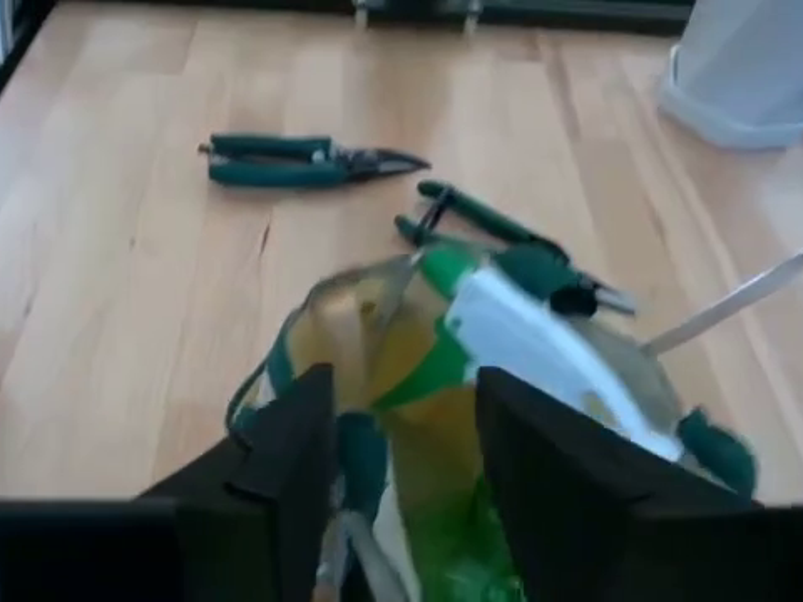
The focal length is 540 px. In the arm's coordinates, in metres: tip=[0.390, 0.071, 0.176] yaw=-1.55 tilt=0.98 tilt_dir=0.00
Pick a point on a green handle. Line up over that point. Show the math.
Green handle: pixel (235, 144)
Spot straight below the gripper: (367, 560)
Error right in the picture: about -0.099 m
Error up in the picture: about 0.279 m
Picture right, in the arm's axes = (cos(yaw), sin(yaw)) = (cos(-1.55), sin(-1.55)) = (0.021, -1.000)
Picture up, in the arm's axes = (-sin(yaw), cos(yaw)) = (1.000, 0.021)
Move = error right * picture right + error up * picture up = -0.099 * (0.021, -1.000) + 0.279 * (1.000, 0.021) = (0.277, 0.105) m
Goal = tip + move = (0.390, 0.071) + (0.277, 0.105) = (0.667, 0.176) m
Length of the move = sqrt(0.277^2 + 0.105^2) = 0.296 m
Already lined up (within 0.02 m)? 0.296 >= 0.02, so no
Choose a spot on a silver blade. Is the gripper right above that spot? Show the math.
Silver blade: pixel (770, 281)
Spot straight below the gripper: (367, 560)
Error right in the picture: about 0.279 m
Error up in the picture: about 0.177 m
Picture right, in the arm's axes = (cos(yaw), sin(yaw)) = (cos(-1.55), sin(-1.55)) = (0.021, -1.000)
Picture up, in the arm's axes = (-sin(yaw), cos(yaw)) = (1.000, 0.021)
Move = error right * picture right + error up * picture up = 0.279 * (0.021, -1.000) + 0.177 * (1.000, 0.021) = (0.183, -0.275) m
Goal = tip + move = (0.390, 0.071) + (0.183, -0.275) = (0.573, -0.204) m
Length of the move = sqrt(0.183^2 + (-0.275)^2) = 0.330 m
Lined up (within 0.02 m)? 0.330 >= 0.02, so no
